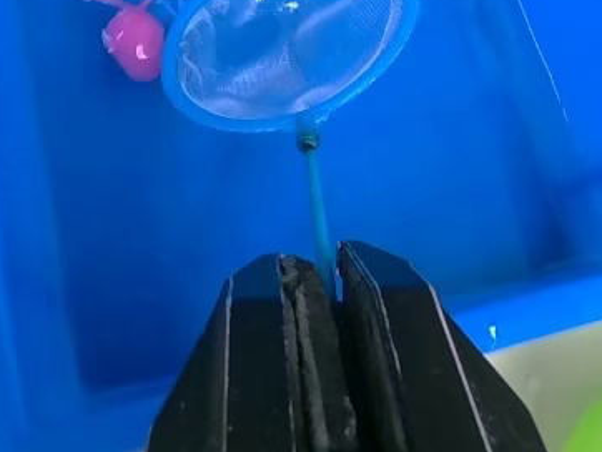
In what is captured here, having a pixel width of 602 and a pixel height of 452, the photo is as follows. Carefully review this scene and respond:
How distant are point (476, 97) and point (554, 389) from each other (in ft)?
0.341

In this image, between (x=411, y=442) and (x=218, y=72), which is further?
(x=218, y=72)

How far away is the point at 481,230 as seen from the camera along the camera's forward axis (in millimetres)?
224

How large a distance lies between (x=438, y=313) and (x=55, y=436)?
0.281 feet

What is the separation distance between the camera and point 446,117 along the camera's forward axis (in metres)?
0.230

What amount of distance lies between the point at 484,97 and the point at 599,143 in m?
0.042

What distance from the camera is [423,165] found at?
22.5cm

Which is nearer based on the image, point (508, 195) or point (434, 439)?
point (434, 439)

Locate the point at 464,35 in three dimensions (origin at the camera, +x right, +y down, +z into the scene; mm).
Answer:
(60, -70, 238)

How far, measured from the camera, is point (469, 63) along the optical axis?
0.774ft

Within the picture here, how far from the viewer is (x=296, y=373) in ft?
0.219

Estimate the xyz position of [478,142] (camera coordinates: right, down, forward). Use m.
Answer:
(0.062, -0.030, 0.230)

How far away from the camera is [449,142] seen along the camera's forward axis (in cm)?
22.9

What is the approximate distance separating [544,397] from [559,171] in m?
0.077

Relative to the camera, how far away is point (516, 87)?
0.234 m

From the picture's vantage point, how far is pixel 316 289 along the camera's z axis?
7.9cm

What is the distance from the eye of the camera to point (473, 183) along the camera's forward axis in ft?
0.744

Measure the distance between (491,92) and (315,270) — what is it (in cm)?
17.4

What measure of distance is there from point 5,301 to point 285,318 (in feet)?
0.265

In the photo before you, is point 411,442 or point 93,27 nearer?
point 411,442

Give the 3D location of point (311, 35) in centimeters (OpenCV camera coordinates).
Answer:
(0.3, -5.1, 17.5)
